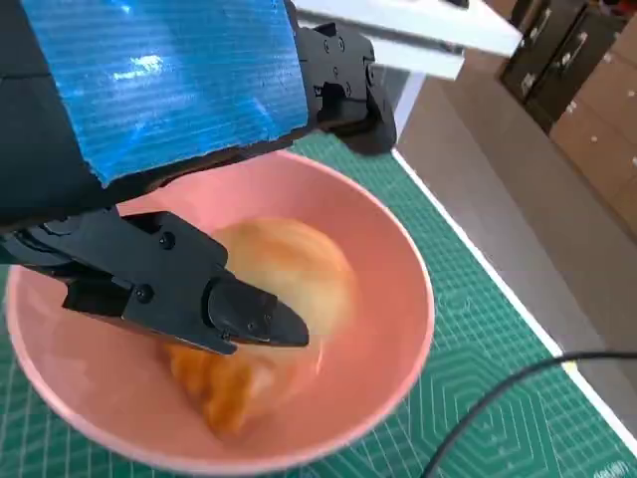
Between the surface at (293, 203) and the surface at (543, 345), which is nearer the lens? the surface at (293, 203)
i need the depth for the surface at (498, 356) 30.5cm
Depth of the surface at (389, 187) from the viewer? 43.8cm
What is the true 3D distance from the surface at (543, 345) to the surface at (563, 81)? 279.1cm
